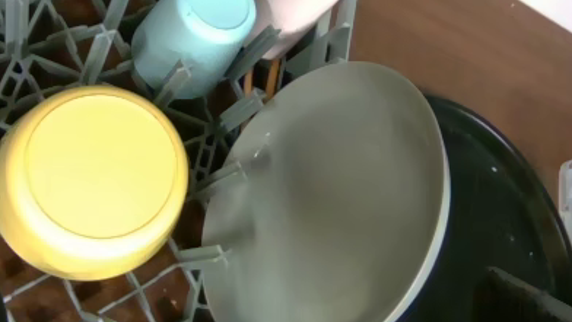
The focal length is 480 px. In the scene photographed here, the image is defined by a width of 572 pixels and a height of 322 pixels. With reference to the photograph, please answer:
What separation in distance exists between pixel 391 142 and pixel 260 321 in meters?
0.129

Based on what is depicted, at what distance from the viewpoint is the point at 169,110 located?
0.363m

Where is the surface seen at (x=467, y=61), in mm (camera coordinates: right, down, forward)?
(219, -121, 589)

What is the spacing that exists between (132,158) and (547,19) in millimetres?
671

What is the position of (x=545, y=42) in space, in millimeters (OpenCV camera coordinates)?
(359, -166, 683)

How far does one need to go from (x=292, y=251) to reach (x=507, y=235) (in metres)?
0.330

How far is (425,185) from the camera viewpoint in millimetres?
239

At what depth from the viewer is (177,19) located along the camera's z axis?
11.35 inches

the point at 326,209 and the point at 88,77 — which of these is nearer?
the point at 326,209

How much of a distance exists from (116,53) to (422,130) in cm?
24.3

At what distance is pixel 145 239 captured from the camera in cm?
25.5

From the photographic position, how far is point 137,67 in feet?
1.124

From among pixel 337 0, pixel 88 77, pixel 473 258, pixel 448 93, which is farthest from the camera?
pixel 448 93

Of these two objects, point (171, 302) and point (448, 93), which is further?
point (448, 93)

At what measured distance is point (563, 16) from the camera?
0.699 metres

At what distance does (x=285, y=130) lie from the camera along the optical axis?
0.344 m

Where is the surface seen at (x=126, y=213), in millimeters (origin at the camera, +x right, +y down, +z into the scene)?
(-86, 28, 251)

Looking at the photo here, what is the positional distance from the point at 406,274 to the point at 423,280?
0.43 inches

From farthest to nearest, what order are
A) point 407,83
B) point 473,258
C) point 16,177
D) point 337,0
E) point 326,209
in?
point 473,258, point 337,0, point 326,209, point 407,83, point 16,177

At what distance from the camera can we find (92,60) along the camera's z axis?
0.300 metres

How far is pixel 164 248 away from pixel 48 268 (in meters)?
0.109

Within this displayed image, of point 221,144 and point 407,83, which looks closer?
point 407,83

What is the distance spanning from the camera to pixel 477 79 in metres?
0.590
